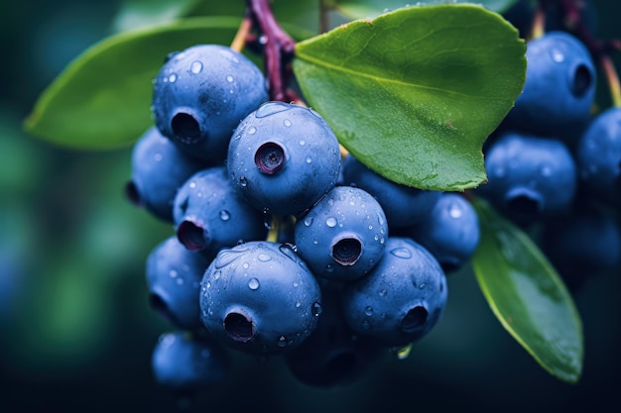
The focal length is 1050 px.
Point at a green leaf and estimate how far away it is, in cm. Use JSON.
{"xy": [116, 84], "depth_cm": 17.4}
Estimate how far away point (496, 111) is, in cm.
13.2
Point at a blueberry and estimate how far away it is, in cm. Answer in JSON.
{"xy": [260, 298], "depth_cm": 12.8}
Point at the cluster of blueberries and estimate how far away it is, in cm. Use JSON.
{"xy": [281, 232], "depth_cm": 13.7}
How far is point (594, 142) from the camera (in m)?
0.160
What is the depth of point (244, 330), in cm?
13.0
